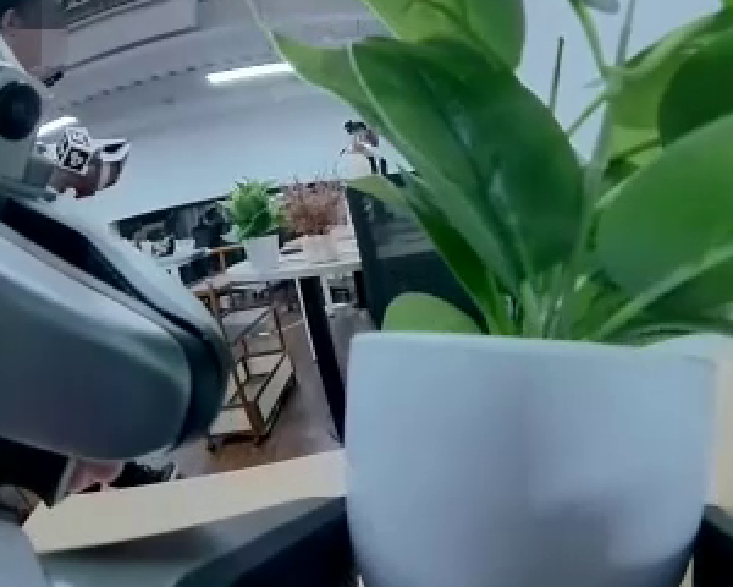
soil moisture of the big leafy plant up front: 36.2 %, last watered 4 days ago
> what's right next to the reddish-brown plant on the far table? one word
plant
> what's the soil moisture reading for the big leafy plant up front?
The soil moisture is 36.2 %.
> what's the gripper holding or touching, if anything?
Looks like a white potted plant
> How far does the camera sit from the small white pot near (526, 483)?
1.7 in
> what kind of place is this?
It's an indoor office or lab-type room with tables, a shelved cart and ceiling lights.
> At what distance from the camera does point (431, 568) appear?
2.0 in
